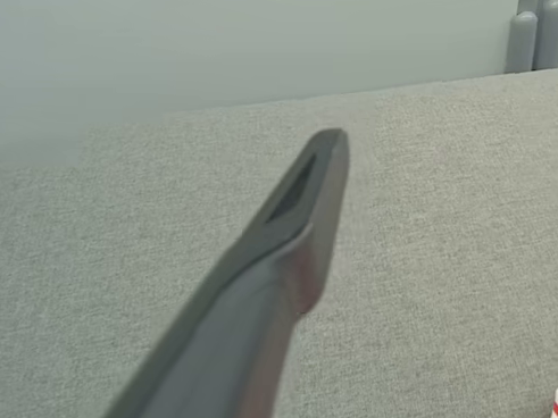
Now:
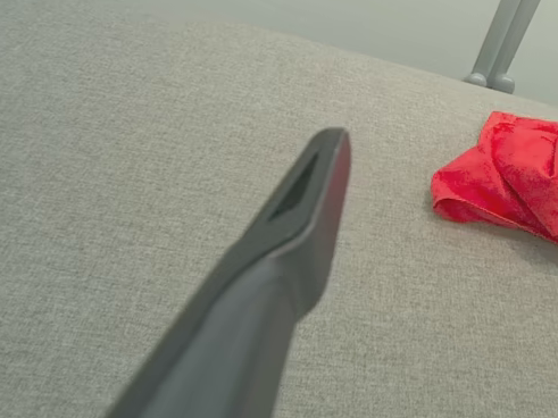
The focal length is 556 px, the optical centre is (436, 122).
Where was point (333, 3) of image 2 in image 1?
out of view
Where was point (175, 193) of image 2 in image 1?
out of view
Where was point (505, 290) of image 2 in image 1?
out of view
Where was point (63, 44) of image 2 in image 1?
[93, 280]
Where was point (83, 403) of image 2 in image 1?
out of view
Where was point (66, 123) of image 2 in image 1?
out of view
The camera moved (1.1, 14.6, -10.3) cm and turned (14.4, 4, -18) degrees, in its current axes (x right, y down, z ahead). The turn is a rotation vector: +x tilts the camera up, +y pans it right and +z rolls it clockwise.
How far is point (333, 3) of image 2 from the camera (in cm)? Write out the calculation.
Match in image 1: out of view, so can't triangulate
Depth ≈ 77.1 cm
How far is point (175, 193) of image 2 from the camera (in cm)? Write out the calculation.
Match in image 1: out of view, so can't triangulate
Depth ≈ 29.5 cm
